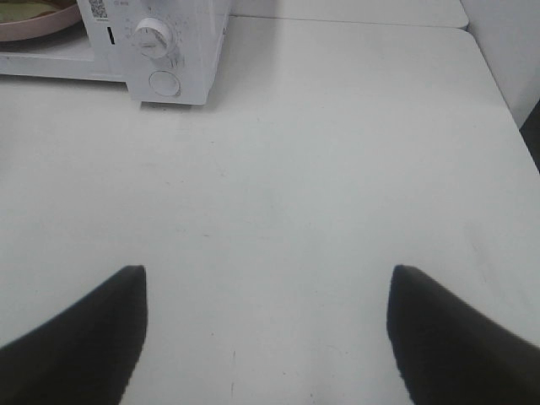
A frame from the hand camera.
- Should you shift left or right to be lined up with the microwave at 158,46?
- Left!
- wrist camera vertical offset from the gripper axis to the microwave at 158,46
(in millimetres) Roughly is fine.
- I'd say 51 millimetres up.
